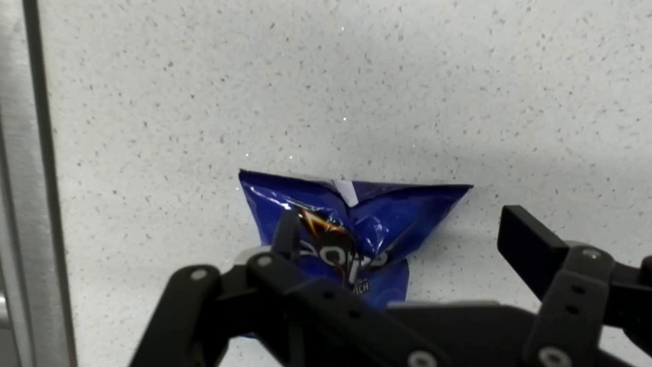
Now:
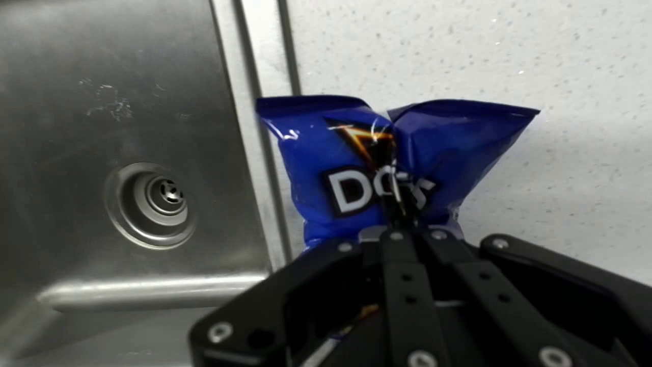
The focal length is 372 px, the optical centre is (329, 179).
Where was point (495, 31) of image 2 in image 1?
[265, 153]
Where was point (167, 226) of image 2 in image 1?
out of view
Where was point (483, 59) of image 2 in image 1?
hidden
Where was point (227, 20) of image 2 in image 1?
out of view
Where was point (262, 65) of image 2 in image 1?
[5, 119]
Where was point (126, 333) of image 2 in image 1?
out of view
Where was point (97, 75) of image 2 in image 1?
out of view
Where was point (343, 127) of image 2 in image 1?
moved
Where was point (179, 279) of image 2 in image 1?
out of view
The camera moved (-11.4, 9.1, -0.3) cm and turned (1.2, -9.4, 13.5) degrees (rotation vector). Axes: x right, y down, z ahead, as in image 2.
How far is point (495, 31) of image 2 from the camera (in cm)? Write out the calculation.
Match in image 1: (265, 153)
Lens distortion: small
Corrected for the turn = (265, 153) rotated by (-1.2, 9.4, -13.5) degrees = (323, 169)
Shift in x = 323 - 495 = -172 px
Pixels from centre = 323 - 329 = -6 px
Depth = (focal length · move right - pixels from centre · move ahead) / shift = (372 · (-11.4) - (-6) · (-0.3)) / (-172) = (-4240.8 - 1.8) / (-172) = -4242.6 / (-172) = 24.7 cm
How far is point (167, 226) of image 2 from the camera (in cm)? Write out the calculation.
Match in image 1: out of view, so can't triangulate
Depth by eye ≈ 49.1 cm
